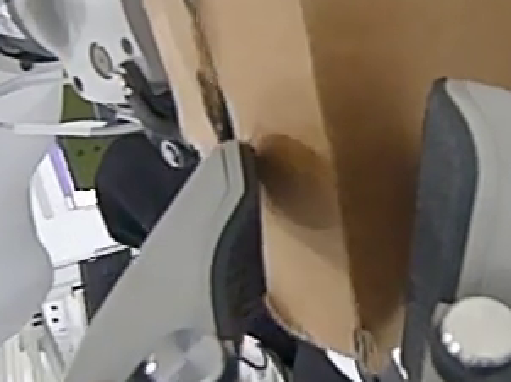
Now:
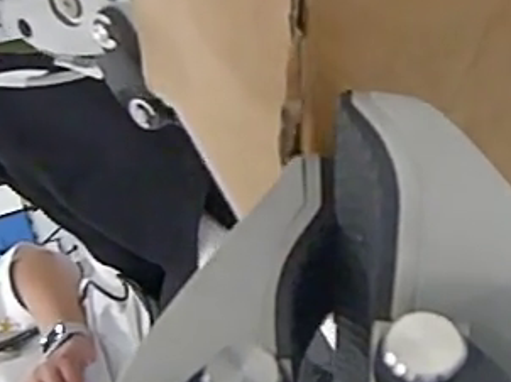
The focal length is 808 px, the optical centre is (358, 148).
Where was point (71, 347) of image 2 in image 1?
out of view
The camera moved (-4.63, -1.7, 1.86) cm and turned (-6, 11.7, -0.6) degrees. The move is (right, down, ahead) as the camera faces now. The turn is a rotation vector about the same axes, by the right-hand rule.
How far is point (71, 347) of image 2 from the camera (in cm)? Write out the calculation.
In image 1: out of view, so can't triangulate
Depth by eye ≈ 96.2 cm
